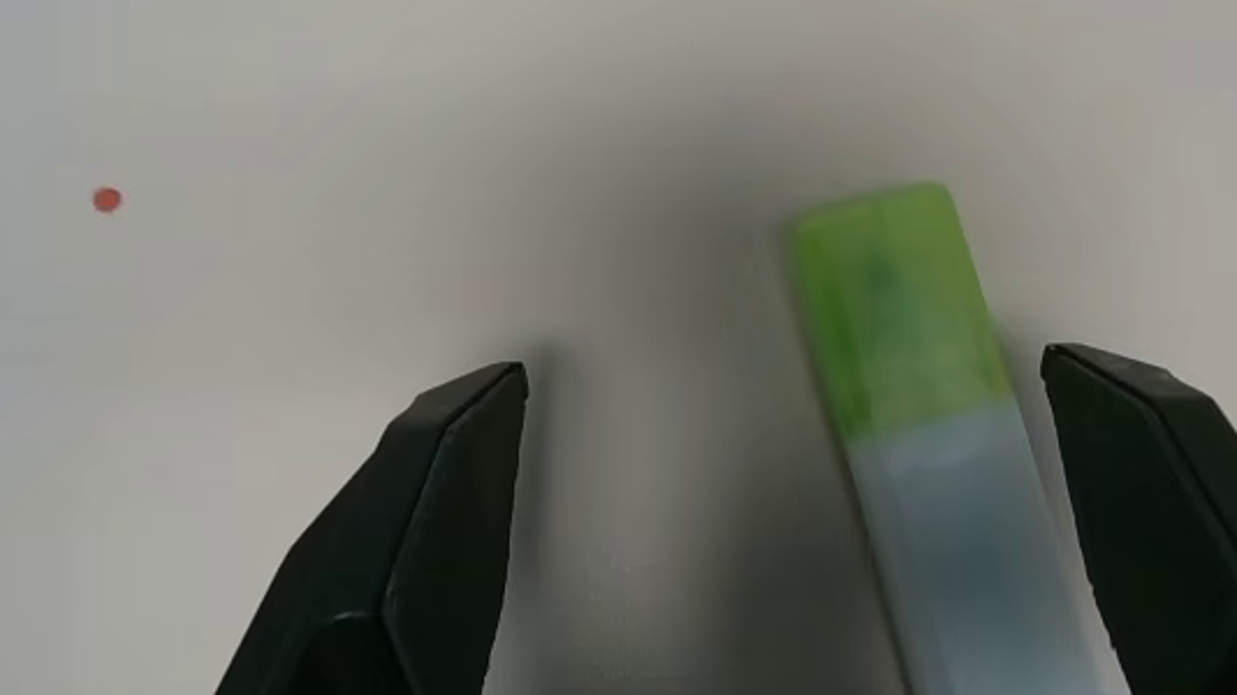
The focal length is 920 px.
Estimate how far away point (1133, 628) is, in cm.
9.6
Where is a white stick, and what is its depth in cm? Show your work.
Pixel: (937, 443)
Edge pixels: (854, 496), (1029, 443)
Size in the image = sqrt((1029 - 854)^2 + (496 - 443)^2) = 183 px
True size: about 2.8 cm
Distance from the camera = focal length * true size / size in the image = 920 * 2.8 / 183 = 14.1 cm
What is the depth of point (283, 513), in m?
0.143
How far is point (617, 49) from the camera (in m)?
0.157
